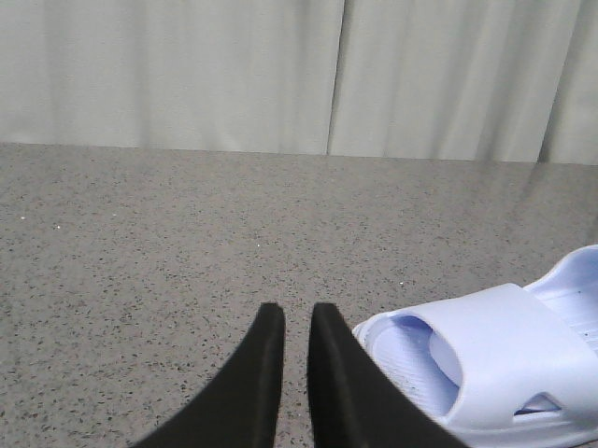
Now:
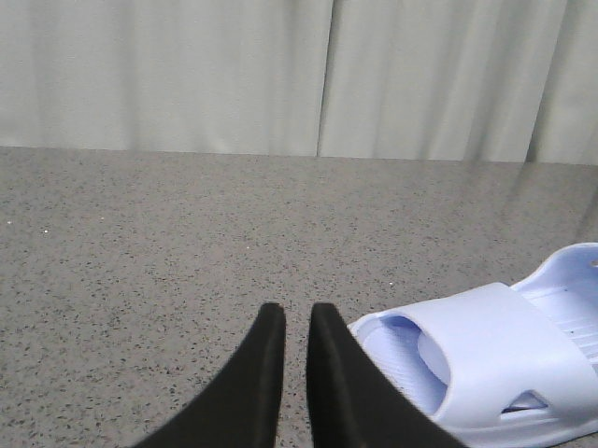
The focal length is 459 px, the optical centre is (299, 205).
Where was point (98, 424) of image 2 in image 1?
[110, 418]
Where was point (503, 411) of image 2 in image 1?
[516, 413]
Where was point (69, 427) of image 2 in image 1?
[81, 420]
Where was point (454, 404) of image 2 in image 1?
[466, 405]
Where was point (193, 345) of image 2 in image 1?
[204, 342]
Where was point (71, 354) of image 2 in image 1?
[83, 348]
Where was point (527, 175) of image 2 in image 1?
[539, 175]
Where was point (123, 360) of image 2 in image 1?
[135, 356]
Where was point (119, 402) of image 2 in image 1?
[130, 397]
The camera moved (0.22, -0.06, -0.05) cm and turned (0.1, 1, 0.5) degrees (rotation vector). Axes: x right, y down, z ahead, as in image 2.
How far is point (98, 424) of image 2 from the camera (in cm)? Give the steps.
Same point in image 1: (110, 418)
Lens distortion: small
Corrected for the turn = (110, 418) rotated by (-0.1, -1, -0.5) degrees = (102, 422)
Parallax in x = 102 - 98 = 4 px, too small to triangulate
Estimated depth ≈ 23.5 cm
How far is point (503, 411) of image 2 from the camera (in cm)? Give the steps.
Same point in image 1: (516, 413)
Lens distortion: small
Corrected for the turn = (516, 413) rotated by (-0.1, -1, -0.5) degrees = (508, 410)
Parallax in x = 508 - 503 = 5 px, too small to triangulate
Estimated depth ≈ 24.7 cm
